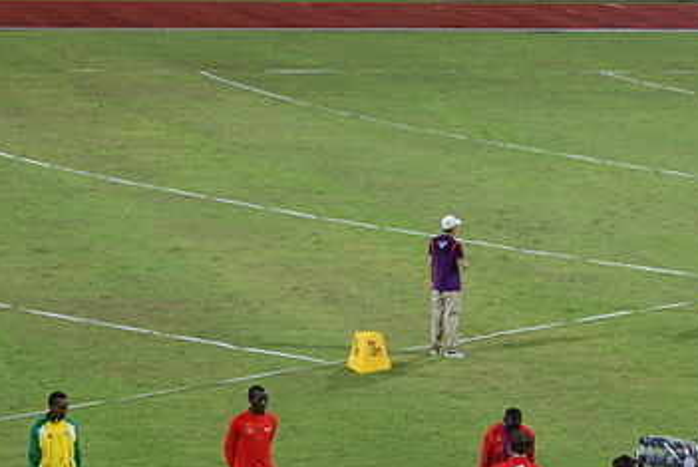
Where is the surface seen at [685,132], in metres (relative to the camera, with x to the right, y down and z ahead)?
(7.35, -2.22, 49.69)

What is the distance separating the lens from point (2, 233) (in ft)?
126

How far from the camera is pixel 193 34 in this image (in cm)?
6343

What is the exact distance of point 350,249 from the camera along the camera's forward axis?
123 ft

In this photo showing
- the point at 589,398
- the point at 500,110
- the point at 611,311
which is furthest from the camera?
the point at 500,110

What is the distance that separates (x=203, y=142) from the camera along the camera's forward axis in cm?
4689

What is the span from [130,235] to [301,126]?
36.1 feet

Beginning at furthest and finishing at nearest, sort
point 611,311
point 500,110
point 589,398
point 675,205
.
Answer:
point 500,110 → point 675,205 → point 611,311 → point 589,398

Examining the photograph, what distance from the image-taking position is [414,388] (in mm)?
28770

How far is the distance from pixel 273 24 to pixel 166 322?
115 ft

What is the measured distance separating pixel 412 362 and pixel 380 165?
1486 centimetres

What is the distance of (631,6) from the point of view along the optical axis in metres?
75.7

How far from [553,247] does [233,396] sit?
11.2 m

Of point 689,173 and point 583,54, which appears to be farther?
point 583,54

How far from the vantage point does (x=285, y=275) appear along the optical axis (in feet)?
117

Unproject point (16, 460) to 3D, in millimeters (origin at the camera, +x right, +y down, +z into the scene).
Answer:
(-3666, 2506, 25270)

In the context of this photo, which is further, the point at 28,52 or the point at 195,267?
the point at 28,52

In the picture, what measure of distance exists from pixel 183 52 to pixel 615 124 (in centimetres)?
1369

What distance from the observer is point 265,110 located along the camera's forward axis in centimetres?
5066

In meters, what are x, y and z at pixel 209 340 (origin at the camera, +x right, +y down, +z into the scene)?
(-1.92, 1.48, 31.46)

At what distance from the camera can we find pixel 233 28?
214ft

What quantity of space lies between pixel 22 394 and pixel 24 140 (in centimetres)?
1862

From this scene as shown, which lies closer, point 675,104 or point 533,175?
point 533,175
